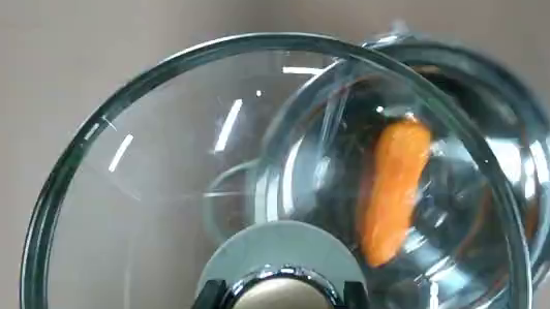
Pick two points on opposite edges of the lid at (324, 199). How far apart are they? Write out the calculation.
Physical size ~ 22.5 cm
Endpoints: (41, 196), (514, 202)
Size in the image = sqrt((514 - 41)**2 + (202 - 196)**2) = 473 px
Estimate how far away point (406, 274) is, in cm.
30.9
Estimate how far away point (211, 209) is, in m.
0.327
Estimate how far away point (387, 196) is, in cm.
30.9
